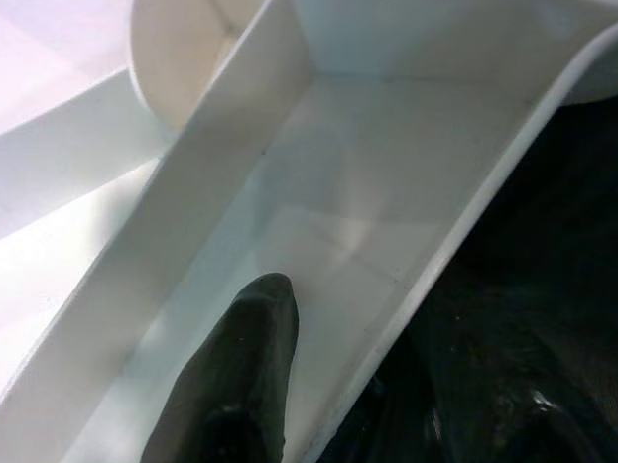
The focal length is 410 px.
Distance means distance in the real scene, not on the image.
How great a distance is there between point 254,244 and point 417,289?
0.065m

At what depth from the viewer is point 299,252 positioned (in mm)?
118

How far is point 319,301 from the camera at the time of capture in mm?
107

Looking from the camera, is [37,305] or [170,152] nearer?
[170,152]

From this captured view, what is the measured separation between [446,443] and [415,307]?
0.079ft

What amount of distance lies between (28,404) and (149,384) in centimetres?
3.0

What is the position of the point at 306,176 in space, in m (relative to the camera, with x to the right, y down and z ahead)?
(-0.001, -0.017, 0.126)

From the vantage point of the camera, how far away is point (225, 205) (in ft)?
0.435

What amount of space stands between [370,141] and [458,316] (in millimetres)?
67

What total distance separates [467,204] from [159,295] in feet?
0.317

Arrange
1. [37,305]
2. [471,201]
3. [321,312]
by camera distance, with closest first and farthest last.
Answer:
[471,201] < [321,312] < [37,305]

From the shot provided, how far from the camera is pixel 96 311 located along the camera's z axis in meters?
0.113

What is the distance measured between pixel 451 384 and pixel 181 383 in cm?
4.4

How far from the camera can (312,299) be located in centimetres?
10.8

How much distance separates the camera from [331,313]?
103 millimetres

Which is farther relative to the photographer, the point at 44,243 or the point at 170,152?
the point at 44,243

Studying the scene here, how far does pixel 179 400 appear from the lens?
0.201ft

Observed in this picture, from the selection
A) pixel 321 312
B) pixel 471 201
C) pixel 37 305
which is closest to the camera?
pixel 471 201

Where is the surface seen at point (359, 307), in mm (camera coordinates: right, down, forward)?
(13, 19, 100)

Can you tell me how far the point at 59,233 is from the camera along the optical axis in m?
0.183

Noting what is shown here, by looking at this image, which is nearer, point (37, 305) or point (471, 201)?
point (471, 201)

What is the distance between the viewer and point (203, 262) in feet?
0.428

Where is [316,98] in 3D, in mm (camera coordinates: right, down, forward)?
(3, -45, 136)
